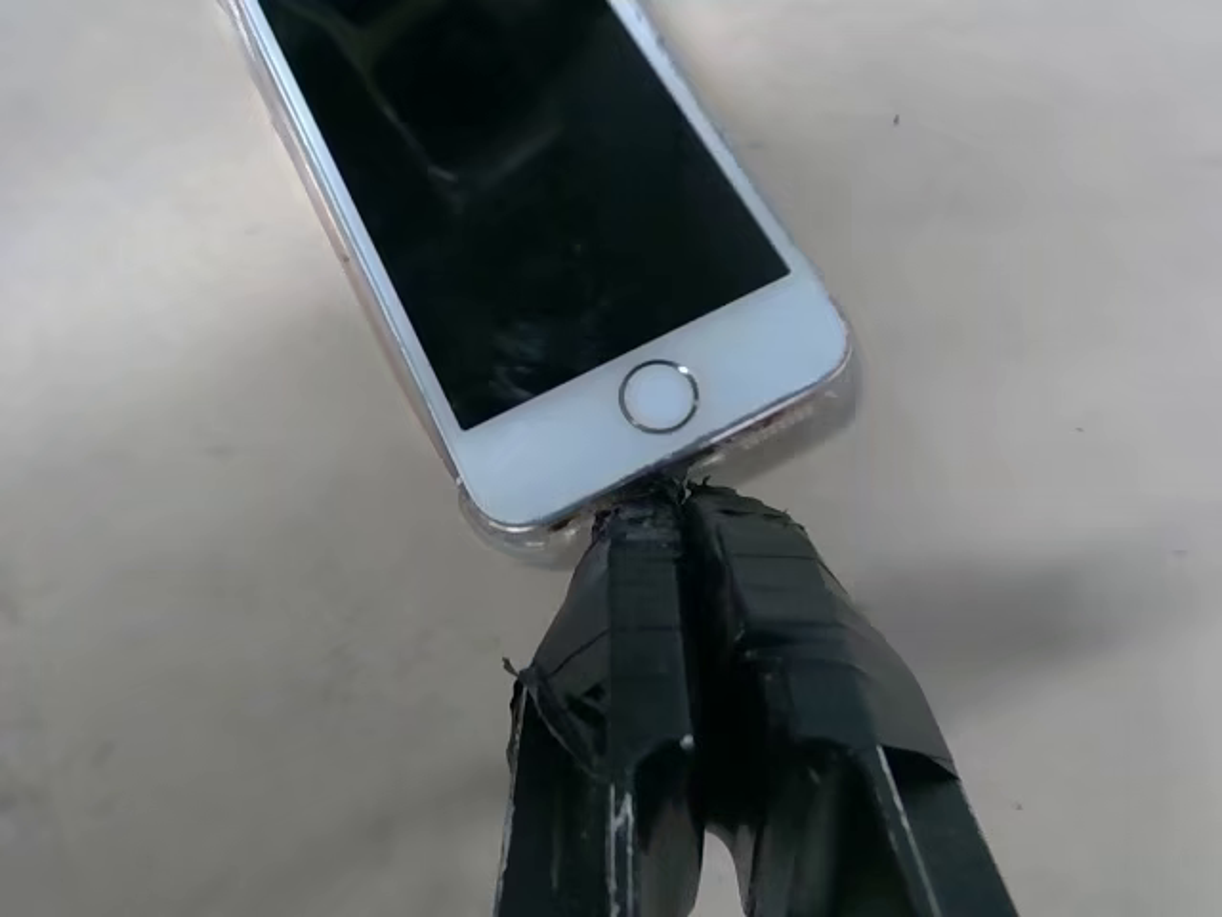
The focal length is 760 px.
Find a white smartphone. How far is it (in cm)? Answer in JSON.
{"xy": [587, 295], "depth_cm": 10.5}
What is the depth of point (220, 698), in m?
0.10
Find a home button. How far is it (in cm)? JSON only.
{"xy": [659, 392], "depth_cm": 10.2}
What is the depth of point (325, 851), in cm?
9.9
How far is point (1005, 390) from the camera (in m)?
0.11
